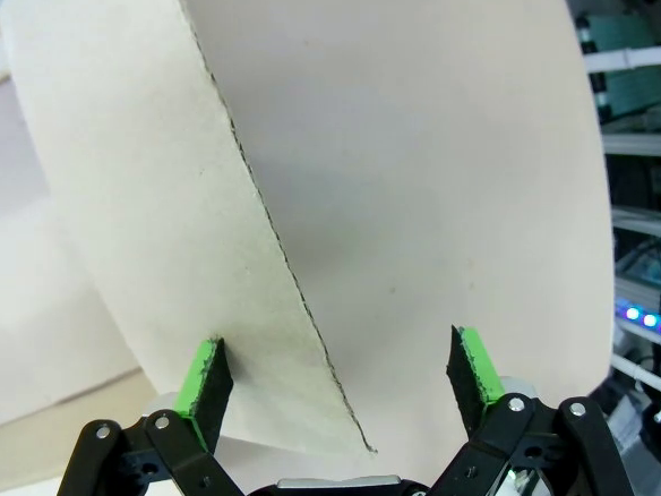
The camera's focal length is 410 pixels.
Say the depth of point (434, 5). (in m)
0.297 m.
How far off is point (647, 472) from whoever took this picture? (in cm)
150.8 cm.
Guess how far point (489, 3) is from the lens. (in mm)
311 mm.
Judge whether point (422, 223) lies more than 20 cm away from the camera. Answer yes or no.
Yes.
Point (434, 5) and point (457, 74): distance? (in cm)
6.3 cm.
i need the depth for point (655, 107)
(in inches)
49.7 in.
